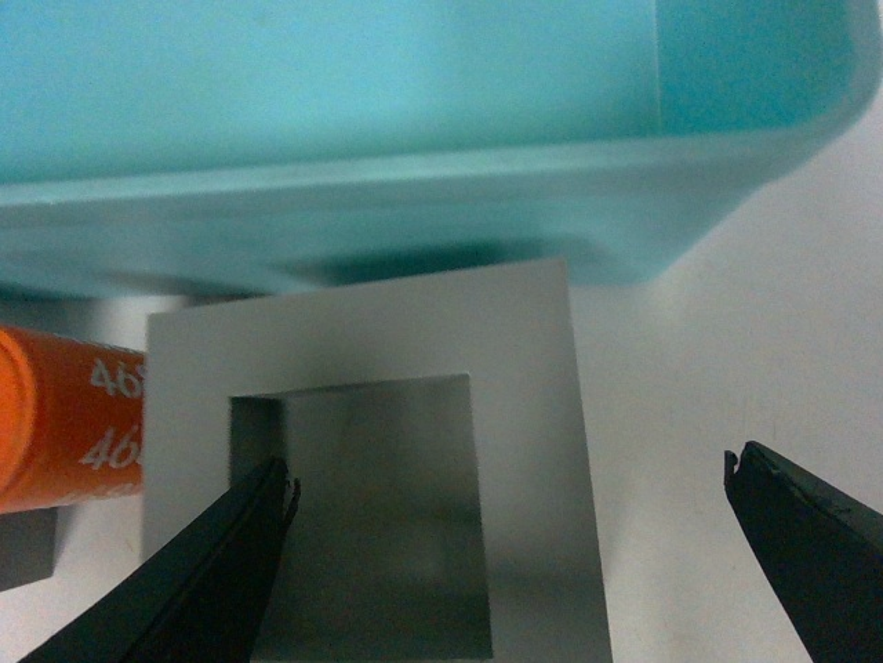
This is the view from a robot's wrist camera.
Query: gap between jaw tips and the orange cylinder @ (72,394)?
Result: 10.3 cm.
